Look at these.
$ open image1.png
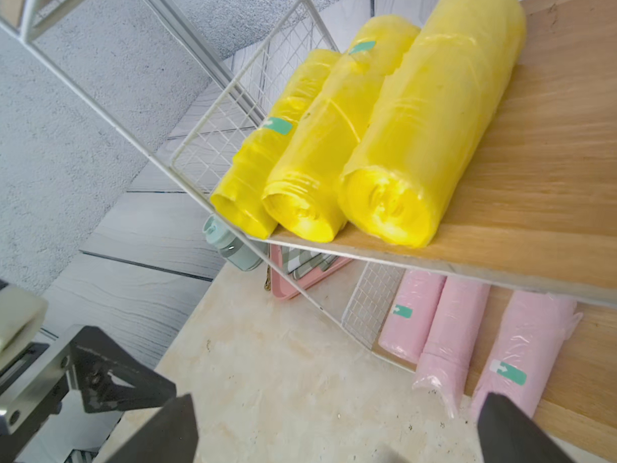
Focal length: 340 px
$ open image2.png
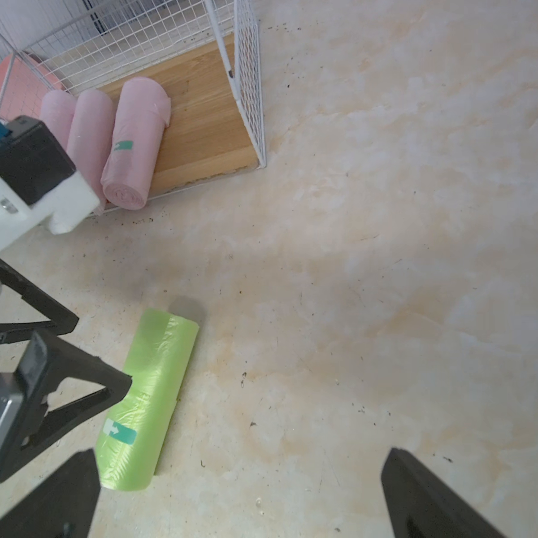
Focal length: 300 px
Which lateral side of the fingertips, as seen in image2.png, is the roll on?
left
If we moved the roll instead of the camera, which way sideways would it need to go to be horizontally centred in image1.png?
left
